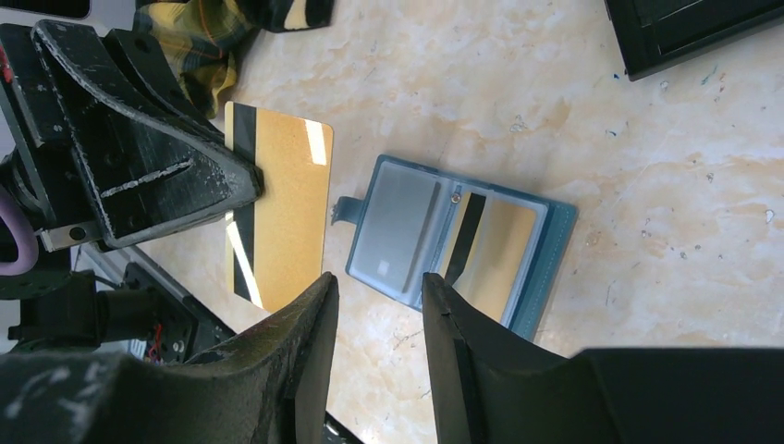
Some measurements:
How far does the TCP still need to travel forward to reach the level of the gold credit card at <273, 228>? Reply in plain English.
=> Moving straight along its axis, the tool tip reaches the level of the gold credit card at <273, 228> after 20 millimetres.
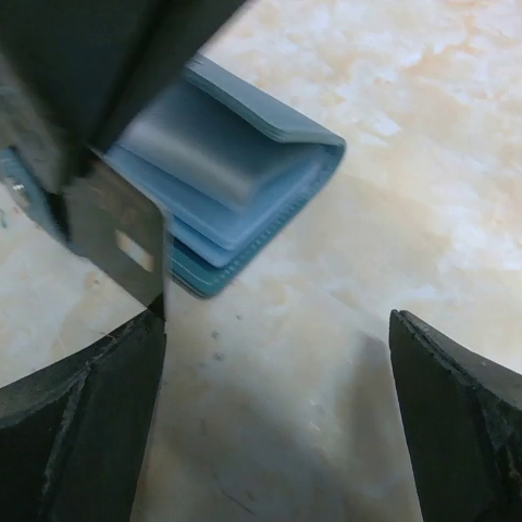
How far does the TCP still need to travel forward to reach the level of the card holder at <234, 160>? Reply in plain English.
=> Moving straight along its axis, the tool tip reaches the level of the card holder at <234, 160> after 49 millimetres.
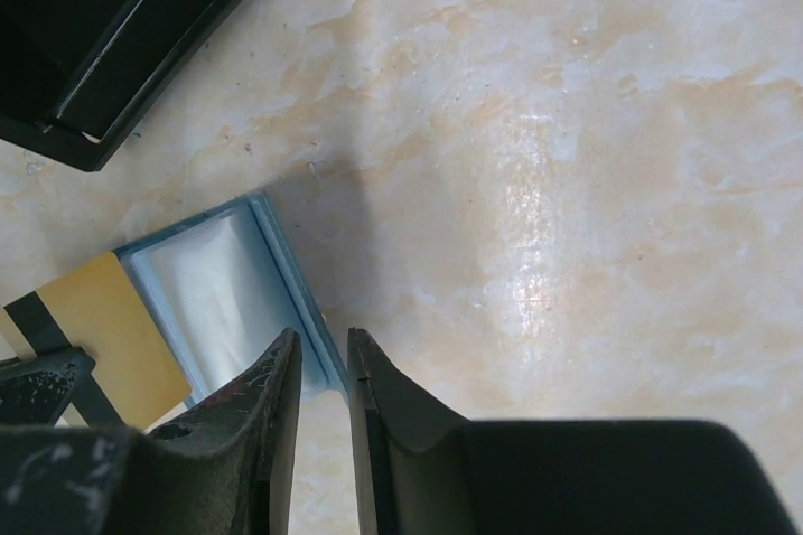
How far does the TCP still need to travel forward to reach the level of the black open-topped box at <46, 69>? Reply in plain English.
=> Moving straight along its axis, the tool tip reaches the level of the black open-topped box at <46, 69> after 110 millimetres.
